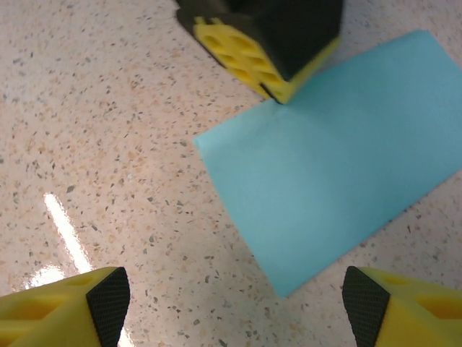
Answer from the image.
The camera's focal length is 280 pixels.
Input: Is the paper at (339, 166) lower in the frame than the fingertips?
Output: No.
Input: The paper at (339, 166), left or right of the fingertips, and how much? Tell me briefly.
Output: That's 65 mm to the right.
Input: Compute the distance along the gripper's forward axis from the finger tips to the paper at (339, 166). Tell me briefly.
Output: Approximately 93 mm.
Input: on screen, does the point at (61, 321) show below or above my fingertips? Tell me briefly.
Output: In the picture, the point at (61, 321) is below the fingertips.
